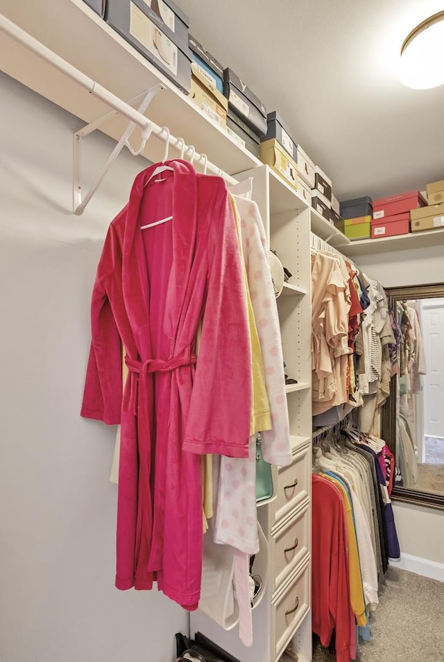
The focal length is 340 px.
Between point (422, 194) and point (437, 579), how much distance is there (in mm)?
2572

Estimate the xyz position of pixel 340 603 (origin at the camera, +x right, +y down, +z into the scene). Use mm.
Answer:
(533, 1222, 1532)

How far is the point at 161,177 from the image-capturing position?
92 centimetres

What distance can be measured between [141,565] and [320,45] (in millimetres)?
1786

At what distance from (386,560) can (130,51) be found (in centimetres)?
270

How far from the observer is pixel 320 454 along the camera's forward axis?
189 centimetres

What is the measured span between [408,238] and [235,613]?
7.29 ft

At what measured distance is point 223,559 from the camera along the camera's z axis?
0.97 metres

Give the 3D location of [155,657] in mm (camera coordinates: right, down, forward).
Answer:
(-252, 1229, 1285)

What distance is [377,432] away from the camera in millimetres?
2605

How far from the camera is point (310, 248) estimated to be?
160cm

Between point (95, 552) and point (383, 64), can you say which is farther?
point (383, 64)

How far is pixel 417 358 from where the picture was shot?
247cm

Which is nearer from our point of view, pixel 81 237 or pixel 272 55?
pixel 81 237

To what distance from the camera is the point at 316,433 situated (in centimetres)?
170

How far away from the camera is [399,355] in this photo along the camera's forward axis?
8.29 ft

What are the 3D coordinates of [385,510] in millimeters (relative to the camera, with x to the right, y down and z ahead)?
(996, 1096, 2084)

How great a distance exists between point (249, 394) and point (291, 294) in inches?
36.4

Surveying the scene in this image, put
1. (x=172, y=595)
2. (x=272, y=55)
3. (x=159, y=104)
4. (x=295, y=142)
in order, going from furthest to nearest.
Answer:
(x=295, y=142) → (x=272, y=55) → (x=159, y=104) → (x=172, y=595)

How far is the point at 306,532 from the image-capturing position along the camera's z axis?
1.51 meters

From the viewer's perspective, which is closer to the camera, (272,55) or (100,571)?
(100,571)

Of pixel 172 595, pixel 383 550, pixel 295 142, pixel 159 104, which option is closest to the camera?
pixel 172 595

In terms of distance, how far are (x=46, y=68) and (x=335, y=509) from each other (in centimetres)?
191
